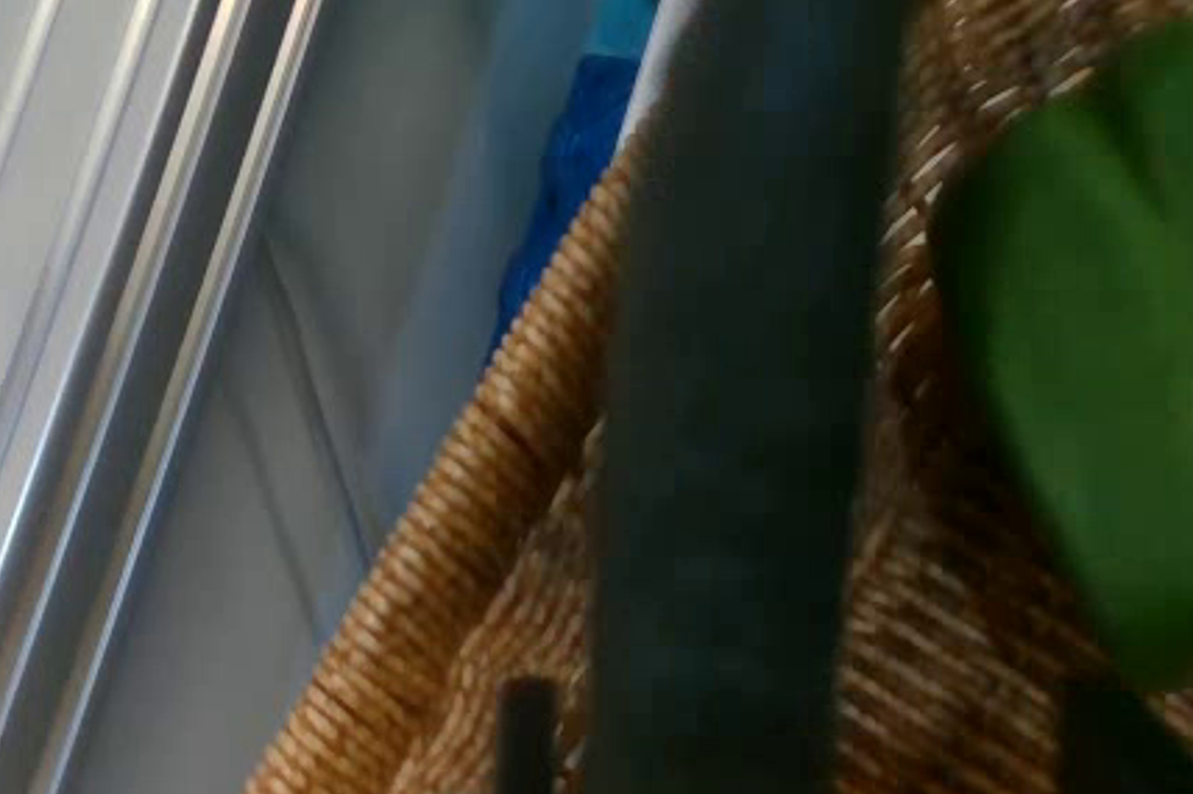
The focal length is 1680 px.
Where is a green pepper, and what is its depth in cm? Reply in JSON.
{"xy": [1160, 252], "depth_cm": 21.3}
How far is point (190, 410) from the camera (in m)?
0.447
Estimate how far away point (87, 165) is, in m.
0.423
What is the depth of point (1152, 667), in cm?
21.5
